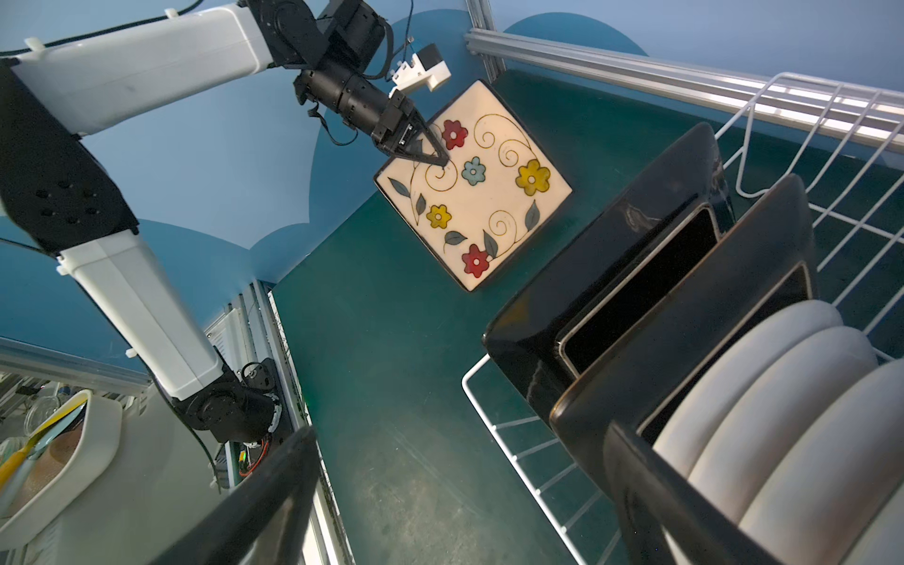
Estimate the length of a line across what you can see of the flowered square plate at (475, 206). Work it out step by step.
True span ≈ 20.7 cm
Edges: (417, 234), (529, 137)
Span in pixels = √((529 − 417)² + (234 − 137)²) = 148 px
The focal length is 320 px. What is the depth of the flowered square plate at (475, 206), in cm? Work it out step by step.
Distance = focal length × true span / span in pixels = 320 × 20.7 / 148 = 44.8 cm
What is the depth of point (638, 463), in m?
0.072
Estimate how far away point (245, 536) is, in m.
0.068
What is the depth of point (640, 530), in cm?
7.6
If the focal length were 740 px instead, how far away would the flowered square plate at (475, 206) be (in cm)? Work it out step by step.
Distance = focal length × true span / span in pixels = 740 × 20.7 / 148 = 103.5 cm
